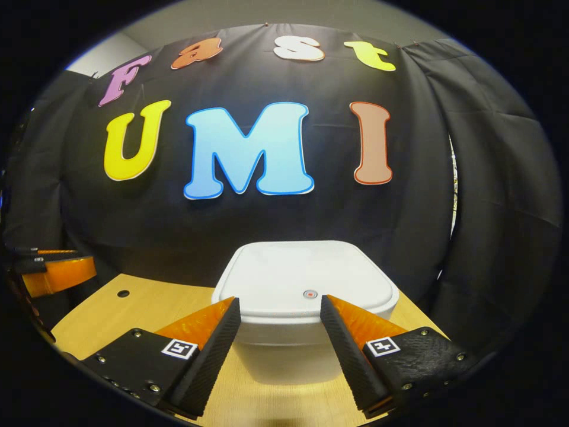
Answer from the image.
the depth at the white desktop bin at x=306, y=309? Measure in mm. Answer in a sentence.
From where the picture was taken, the white desktop bin at x=306, y=309 is about 145 millimetres away.
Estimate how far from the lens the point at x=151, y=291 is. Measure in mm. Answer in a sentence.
The camera is separated from the point at x=151, y=291 by 485 millimetres.
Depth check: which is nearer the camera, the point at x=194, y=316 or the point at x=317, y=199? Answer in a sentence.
Measured from the camera, the closer of the point at x=194, y=316 and the point at x=317, y=199 is the point at x=194, y=316.
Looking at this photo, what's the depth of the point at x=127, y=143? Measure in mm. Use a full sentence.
The distance from the camera to the point at x=127, y=143 comes out to 415 millimetres.
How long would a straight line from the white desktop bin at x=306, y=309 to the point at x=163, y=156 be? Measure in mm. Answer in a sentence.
The vector from the white desktop bin at x=306, y=309 to the point at x=163, y=156 has a length of 547 millimetres.
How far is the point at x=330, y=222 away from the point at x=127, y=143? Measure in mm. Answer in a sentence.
The distance from the point at x=330, y=222 to the point at x=127, y=143 is 709 millimetres.
